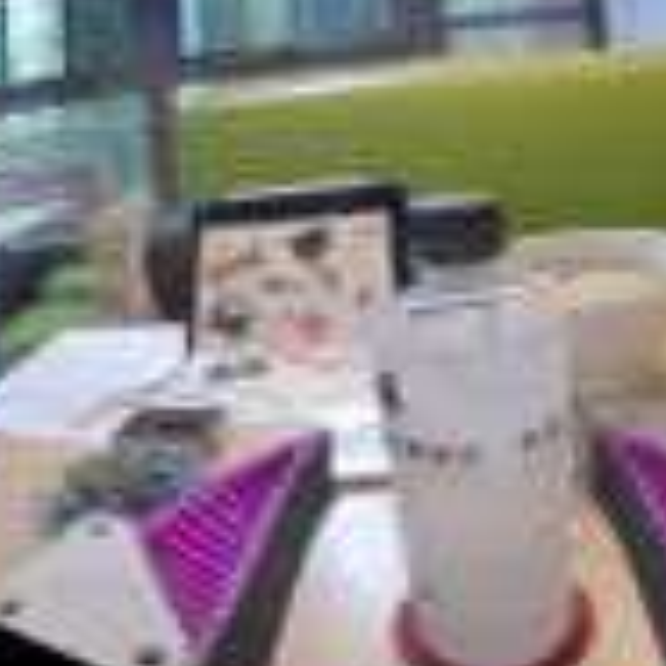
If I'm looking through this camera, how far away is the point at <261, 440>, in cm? 47 centimetres.
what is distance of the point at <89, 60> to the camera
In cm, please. 286 centimetres.
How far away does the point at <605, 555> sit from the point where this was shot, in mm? 283 millimetres.
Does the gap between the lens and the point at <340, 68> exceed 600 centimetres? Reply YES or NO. NO.
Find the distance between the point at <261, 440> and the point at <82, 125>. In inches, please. 119 inches.
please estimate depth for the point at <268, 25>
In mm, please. 2844 millimetres.
